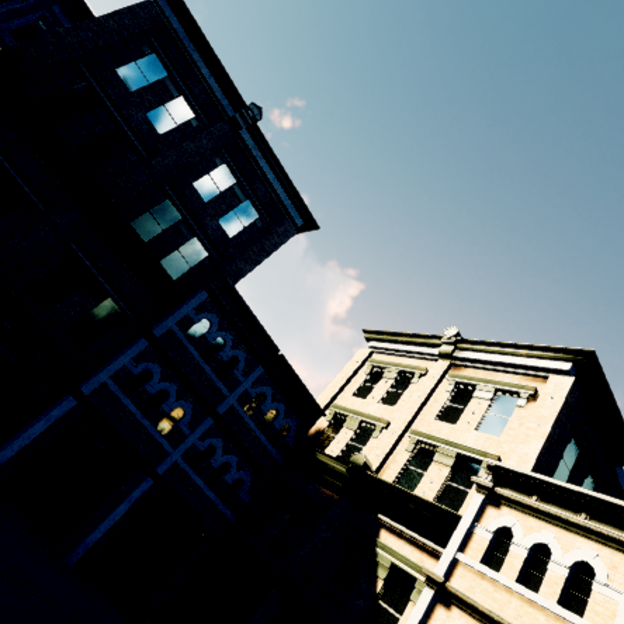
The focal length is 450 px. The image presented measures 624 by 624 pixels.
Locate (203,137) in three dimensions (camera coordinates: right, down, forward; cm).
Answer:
(-449, -729, 1808)

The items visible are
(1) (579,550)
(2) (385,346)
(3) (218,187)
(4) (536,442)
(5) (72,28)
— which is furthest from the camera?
(2) (385,346)

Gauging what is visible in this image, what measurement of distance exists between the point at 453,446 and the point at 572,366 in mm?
5013

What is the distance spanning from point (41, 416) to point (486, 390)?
50.6 feet

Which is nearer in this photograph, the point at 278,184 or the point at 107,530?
the point at 107,530

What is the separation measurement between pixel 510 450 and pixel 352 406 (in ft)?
25.4

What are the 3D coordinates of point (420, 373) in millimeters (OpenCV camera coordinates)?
(4783, 2556, 19859)

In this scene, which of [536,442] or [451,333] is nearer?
[536,442]

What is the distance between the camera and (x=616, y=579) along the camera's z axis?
10.1m

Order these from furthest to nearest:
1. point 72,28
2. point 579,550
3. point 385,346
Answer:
point 385,346, point 72,28, point 579,550

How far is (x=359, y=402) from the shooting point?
2095 cm

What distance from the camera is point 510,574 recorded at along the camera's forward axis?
11.4m

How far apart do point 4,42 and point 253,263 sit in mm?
13264

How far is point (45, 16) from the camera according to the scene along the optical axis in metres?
18.3

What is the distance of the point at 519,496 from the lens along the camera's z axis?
490 inches

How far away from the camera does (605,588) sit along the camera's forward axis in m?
10.1

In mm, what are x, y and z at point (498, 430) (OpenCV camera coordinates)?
(6434, 3994, 15746)

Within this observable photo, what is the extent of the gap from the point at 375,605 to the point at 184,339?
10.6m

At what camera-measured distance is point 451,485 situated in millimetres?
15142

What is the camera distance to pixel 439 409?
58.8 ft

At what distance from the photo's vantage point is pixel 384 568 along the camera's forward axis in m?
14.1

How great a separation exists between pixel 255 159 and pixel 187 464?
1274 centimetres

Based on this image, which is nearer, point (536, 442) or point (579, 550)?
point (579, 550)
